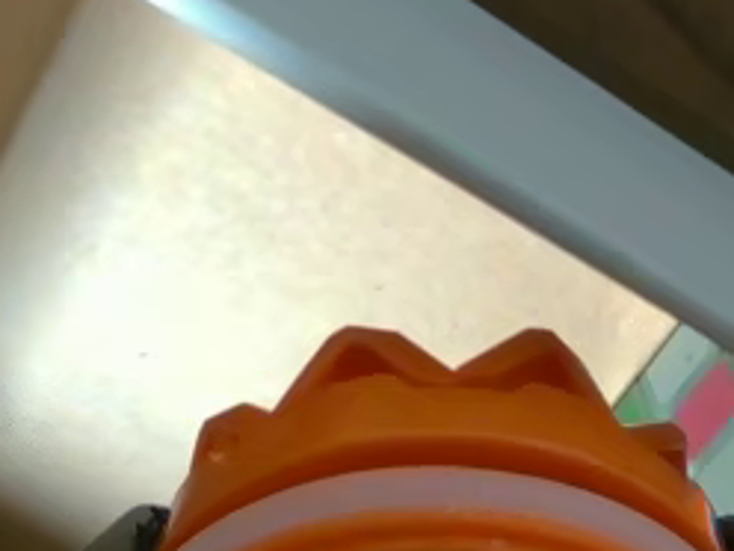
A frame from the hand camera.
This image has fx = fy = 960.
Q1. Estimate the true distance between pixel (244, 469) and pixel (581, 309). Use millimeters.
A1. about 115 millimeters

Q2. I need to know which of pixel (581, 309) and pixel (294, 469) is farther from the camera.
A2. pixel (581, 309)

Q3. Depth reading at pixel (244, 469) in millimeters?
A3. about 79 millimeters

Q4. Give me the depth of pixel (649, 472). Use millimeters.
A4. about 76 millimeters

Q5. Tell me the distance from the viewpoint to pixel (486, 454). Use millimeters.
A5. about 76 millimeters

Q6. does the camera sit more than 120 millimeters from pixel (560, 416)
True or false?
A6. false

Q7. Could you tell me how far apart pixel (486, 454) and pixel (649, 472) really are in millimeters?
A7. about 13 millimeters

